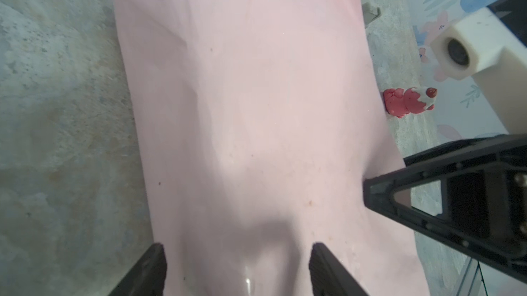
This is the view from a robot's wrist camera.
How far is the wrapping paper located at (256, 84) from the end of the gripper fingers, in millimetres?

62 millimetres

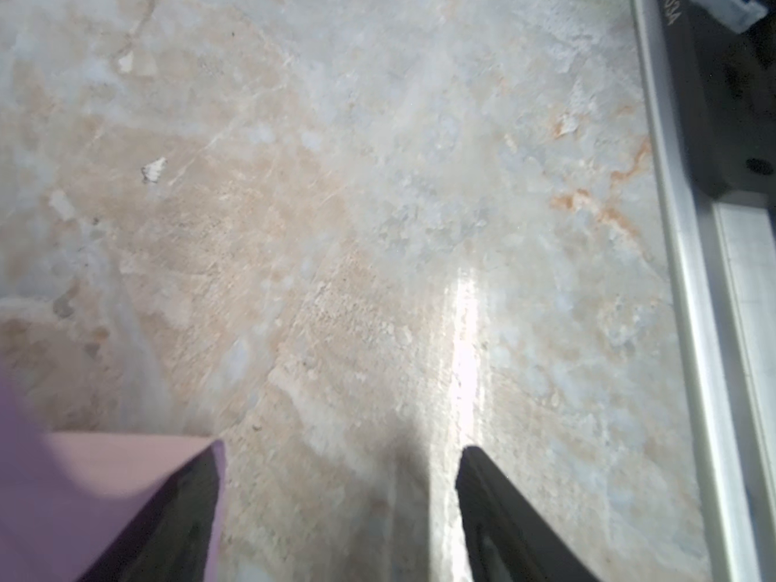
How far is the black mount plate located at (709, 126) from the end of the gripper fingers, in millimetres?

172 millimetres

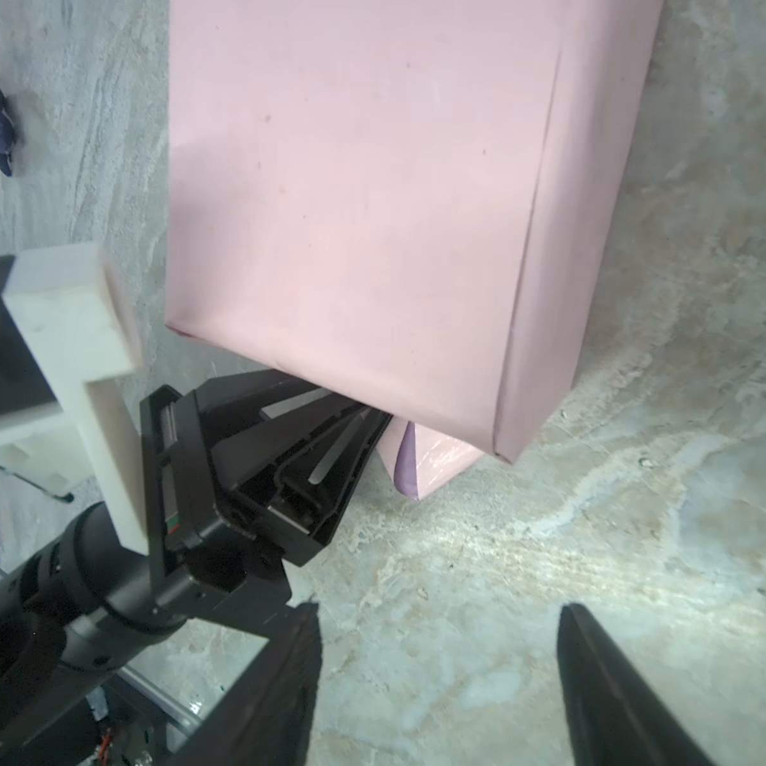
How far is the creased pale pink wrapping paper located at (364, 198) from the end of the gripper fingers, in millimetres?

107 millimetres

